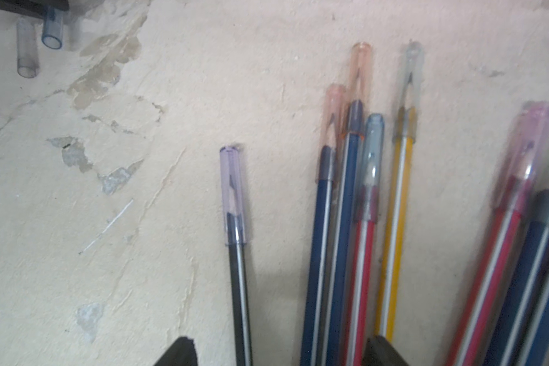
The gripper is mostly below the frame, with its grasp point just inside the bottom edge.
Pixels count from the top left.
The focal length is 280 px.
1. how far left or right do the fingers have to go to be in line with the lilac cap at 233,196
2.4 cm left.
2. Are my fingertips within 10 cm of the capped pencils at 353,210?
Yes.
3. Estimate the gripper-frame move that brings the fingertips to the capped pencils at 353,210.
3.2 cm right / 2.7 cm up / 4.8 cm forward.
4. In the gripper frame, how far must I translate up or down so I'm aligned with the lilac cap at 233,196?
2.5 cm up.
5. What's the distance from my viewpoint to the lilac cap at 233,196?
About 14.2 cm.
